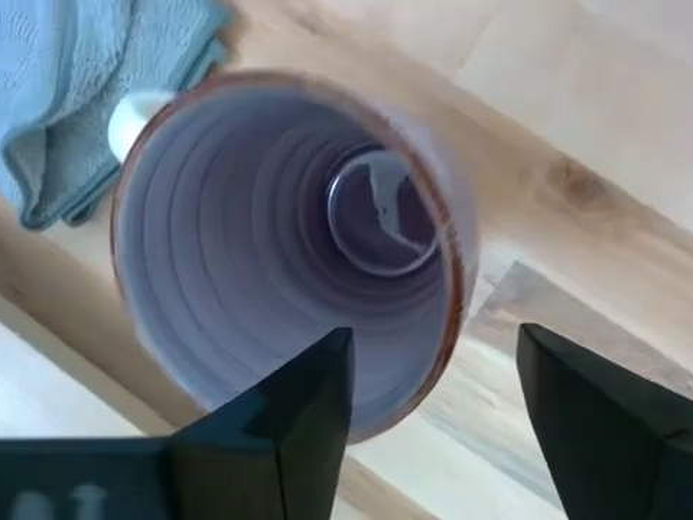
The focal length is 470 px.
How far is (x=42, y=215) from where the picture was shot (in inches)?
9.43

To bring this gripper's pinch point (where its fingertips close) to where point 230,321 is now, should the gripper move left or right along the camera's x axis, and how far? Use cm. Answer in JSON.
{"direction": "left", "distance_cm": 5.3}

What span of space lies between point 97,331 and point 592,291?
0.853 feet

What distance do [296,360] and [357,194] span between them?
11.4 cm

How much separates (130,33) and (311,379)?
0.194 m

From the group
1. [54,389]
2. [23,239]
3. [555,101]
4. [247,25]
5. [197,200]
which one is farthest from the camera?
[23,239]

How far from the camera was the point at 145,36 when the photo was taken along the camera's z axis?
0.206m

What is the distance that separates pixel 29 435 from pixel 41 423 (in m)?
0.013

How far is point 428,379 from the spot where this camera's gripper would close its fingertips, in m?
0.012

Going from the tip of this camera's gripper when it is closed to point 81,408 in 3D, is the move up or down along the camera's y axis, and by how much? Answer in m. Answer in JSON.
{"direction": "down", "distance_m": 0.049}

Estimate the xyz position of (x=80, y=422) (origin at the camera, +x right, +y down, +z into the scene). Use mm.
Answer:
(-124, 76, 230)

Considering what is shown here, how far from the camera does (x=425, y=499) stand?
0.229 metres

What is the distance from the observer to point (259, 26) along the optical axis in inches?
7.82

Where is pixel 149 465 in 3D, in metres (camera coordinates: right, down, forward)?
(-0.015, 0.016, 0.037)

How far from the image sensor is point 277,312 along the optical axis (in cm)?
15.2

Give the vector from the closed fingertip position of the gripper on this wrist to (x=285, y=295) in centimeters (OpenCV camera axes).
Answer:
(-4.1, -0.8, 5.0)

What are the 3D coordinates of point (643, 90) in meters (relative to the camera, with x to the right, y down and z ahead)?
(0.104, -0.060, 0.154)

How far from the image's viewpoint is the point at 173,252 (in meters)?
0.127

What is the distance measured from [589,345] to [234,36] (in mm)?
197

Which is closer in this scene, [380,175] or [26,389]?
[380,175]

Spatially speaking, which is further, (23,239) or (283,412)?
(23,239)

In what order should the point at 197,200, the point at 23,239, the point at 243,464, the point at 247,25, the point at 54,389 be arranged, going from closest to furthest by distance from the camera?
1. the point at 243,464
2. the point at 197,200
3. the point at 247,25
4. the point at 54,389
5. the point at 23,239

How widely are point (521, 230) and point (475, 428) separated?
0.309ft

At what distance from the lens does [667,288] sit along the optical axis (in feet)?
0.546

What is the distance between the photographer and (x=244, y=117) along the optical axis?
0.383 ft

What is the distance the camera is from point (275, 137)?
5.46 inches

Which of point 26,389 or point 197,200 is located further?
point 26,389
